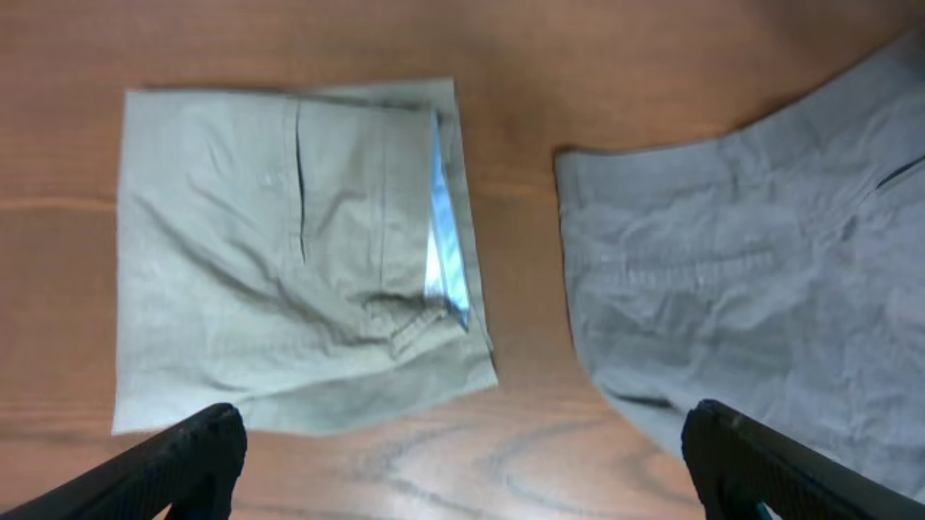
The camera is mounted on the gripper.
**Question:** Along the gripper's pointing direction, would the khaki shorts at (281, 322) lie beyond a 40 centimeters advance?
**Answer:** No.

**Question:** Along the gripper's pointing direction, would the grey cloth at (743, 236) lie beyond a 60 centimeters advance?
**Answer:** No.

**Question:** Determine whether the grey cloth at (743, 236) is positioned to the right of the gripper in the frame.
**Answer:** Yes.

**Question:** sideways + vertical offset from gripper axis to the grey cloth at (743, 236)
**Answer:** The in-plane displacement from the gripper axis to the grey cloth at (743, 236) amounts to 0.240 meters right and 0.086 meters down.

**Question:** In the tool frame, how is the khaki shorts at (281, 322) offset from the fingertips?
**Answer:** Move the gripper 0.137 meters left, 0.122 meters down and 0.221 meters forward.

